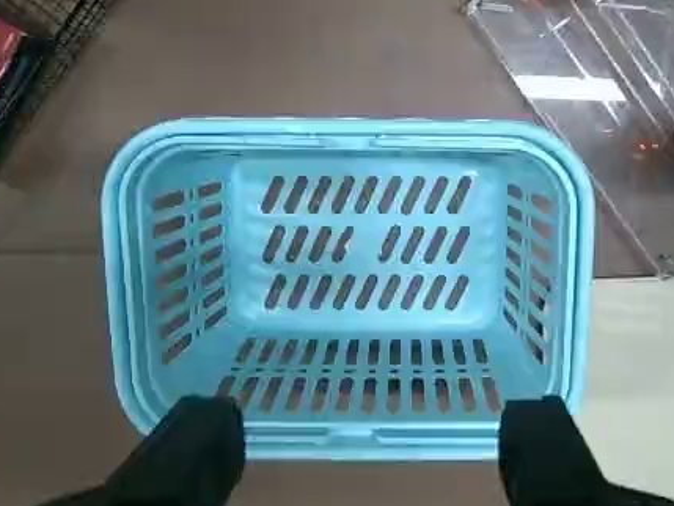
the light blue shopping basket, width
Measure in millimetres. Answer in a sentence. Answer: That'd be about 320 mm.
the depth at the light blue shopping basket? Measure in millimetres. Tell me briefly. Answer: About 586 mm.
